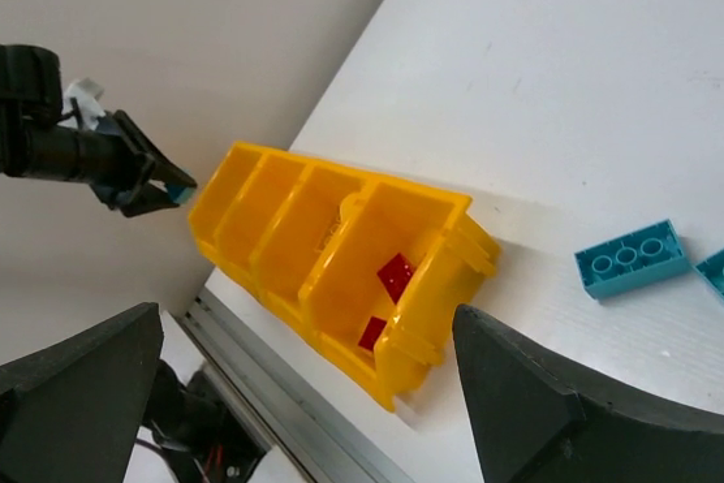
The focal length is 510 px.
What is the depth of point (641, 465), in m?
0.060
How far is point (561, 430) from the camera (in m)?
0.080
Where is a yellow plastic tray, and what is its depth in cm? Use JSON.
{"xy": [304, 229], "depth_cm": 59.2}
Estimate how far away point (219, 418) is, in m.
0.581
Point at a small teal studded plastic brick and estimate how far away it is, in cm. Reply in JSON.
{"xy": [647, 255], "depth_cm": 33.6}
